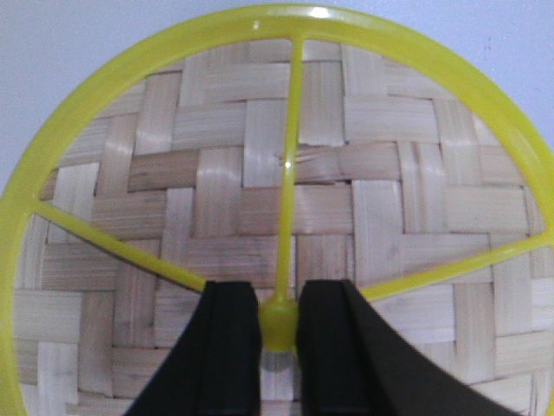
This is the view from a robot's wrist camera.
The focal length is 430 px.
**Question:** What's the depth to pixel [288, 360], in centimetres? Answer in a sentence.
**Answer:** Pixel [288, 360] sits 12.4 cm from the camera.

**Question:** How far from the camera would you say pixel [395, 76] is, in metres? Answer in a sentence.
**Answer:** The camera sees pixel [395, 76] at a depth of 0.152 m.

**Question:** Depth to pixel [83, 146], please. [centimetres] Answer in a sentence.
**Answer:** Seen from the camera, pixel [83, 146] lies at a depth of 14.8 cm.

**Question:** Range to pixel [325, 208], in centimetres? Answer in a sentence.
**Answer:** The depth of pixel [325, 208] is 13.3 cm.

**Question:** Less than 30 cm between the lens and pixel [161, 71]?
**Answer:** Yes

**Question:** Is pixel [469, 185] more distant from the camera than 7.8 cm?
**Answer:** Yes

